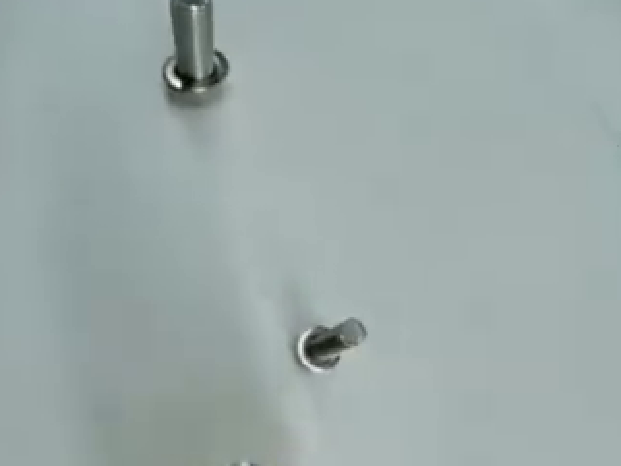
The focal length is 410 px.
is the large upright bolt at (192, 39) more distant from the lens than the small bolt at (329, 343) Yes.
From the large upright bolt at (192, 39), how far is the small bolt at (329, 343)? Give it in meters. I'd say 0.152 meters.
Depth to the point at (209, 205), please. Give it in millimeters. The point at (209, 205) sits about 196 millimeters away.
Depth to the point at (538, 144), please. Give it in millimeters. Approximately 265 millimeters.
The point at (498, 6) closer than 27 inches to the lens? Yes.
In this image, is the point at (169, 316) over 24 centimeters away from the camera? No.
